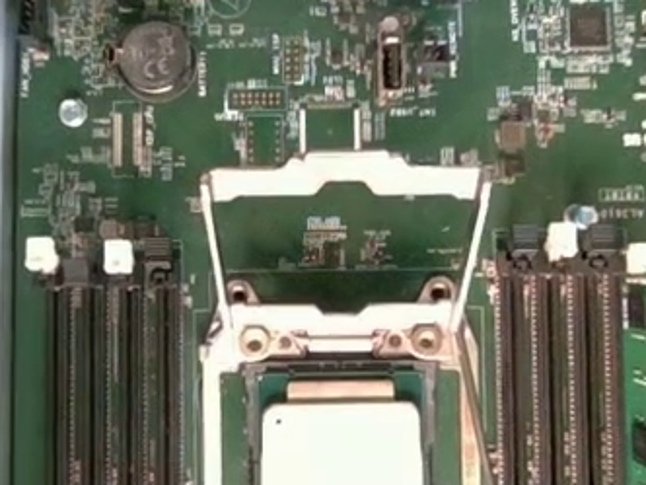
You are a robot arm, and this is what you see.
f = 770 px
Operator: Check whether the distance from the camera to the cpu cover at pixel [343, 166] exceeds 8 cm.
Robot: Yes.
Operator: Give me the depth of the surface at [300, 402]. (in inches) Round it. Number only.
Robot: 8
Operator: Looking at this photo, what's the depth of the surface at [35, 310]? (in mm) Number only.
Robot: 213
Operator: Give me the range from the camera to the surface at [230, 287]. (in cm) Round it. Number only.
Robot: 21
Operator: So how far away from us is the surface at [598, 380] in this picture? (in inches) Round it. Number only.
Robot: 8
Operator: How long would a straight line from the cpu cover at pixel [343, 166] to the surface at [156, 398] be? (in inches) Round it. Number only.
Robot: 4
